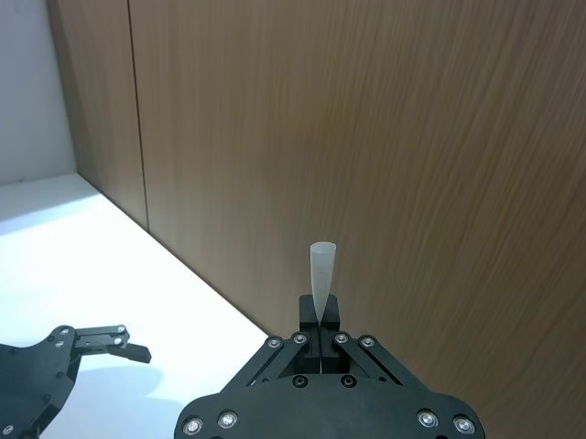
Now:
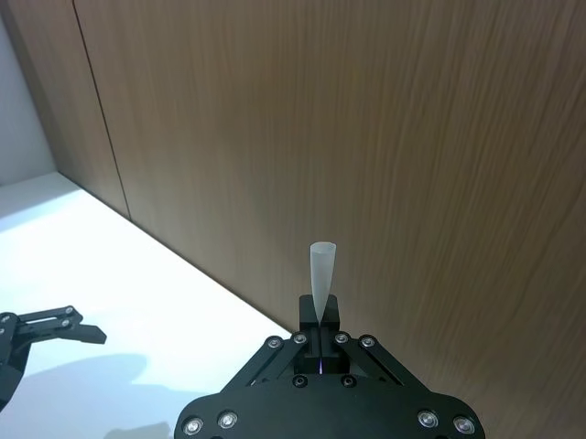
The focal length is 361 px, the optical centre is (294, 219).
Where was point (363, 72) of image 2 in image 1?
[411, 141]
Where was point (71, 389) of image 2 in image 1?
[88, 395]
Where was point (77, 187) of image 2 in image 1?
[96, 191]
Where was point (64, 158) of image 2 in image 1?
[87, 161]
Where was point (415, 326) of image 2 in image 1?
[427, 371]
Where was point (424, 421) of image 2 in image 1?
on the gripper
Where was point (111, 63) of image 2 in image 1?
[157, 85]
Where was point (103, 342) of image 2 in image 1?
[148, 362]
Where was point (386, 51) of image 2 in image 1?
[436, 127]
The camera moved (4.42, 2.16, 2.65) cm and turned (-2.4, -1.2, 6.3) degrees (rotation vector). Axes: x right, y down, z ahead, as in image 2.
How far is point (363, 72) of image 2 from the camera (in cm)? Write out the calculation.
In image 1: (411, 141)
Lens distortion: small
Corrected for the turn = (411, 141) rotated by (2.4, 1.2, -6.3) degrees = (410, 111)
Parallax in x = 410 − 363 = 47 px
Pixels from centre = 410 − 294 = 116 px
Depth = (focal length × move right − pixels from centre × move ahead) / parallax = (361 × 4.42 − 116 × 2.65) / 47 = (1595.62 − 307.4) / 47 = 1288.22 / 47 = 27.4 cm
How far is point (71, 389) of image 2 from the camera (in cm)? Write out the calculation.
In image 1: (88, 395)
Lens distortion: small
Corrected for the turn = (88, 395) rotated by (2.4, 1.2, -6.3) degrees = (121, 395)
Parallax in x = 121 − 71 = 50 px
Pixels from centre = 121 − 294 = -173 px
Depth = (focal length × move right − pixels from centre × move ahead) / parallax = (361 × 4.42 − (-173) × 2.65) / 50 = (1595.62 − (-458.45)) / 50 = 2054.07 / 50 = 41.1 cm
